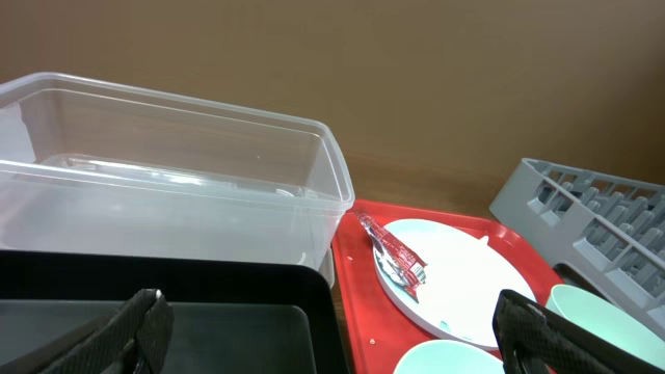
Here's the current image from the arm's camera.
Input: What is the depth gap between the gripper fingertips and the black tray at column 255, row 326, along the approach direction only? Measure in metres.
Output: 0.127 m.
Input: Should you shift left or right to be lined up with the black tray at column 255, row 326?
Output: Left.
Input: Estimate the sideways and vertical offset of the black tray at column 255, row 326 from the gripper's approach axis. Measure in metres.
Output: Left by 0.064 m, down by 0.152 m.
